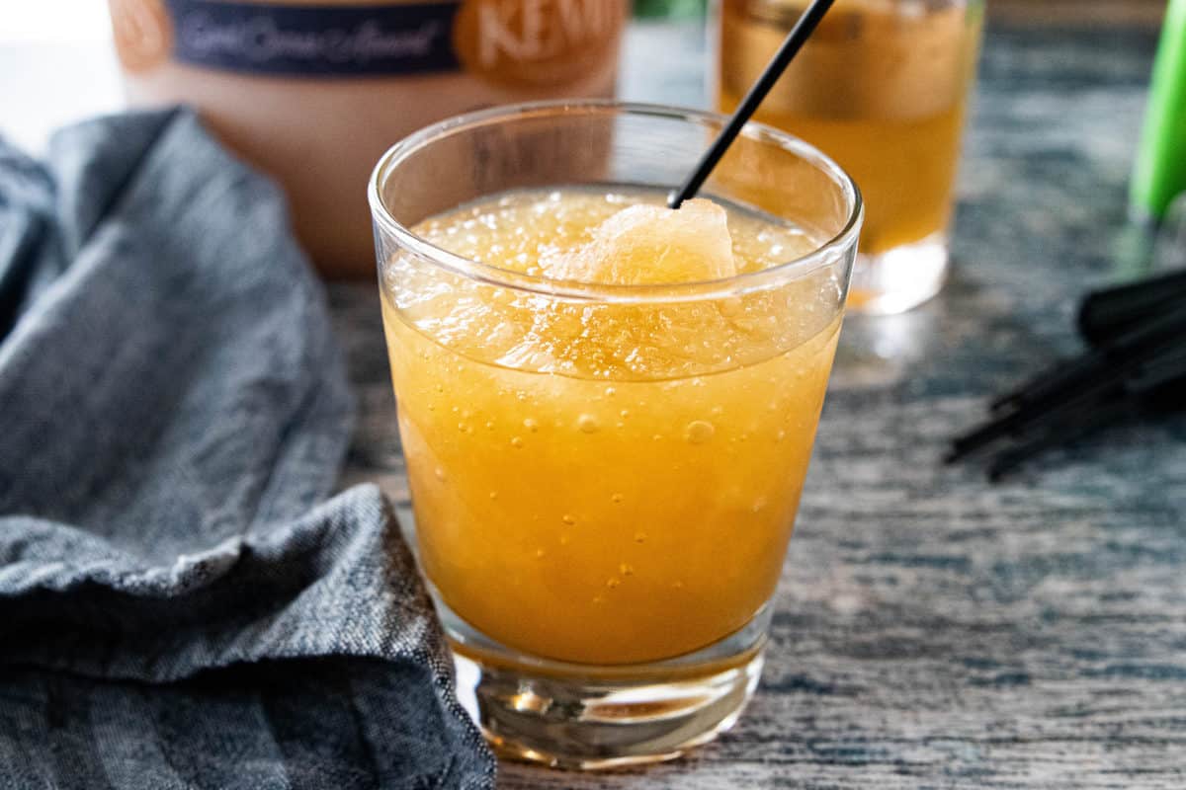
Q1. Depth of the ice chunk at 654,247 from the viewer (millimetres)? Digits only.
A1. 322

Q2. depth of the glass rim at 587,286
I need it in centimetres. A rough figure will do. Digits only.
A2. 30

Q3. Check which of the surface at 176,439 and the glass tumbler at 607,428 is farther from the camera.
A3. surface at 176,439

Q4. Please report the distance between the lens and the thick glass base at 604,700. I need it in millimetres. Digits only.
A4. 345

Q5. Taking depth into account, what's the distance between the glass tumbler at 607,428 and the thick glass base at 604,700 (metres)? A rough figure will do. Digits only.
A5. 0.06

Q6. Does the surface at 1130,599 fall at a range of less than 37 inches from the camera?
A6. yep

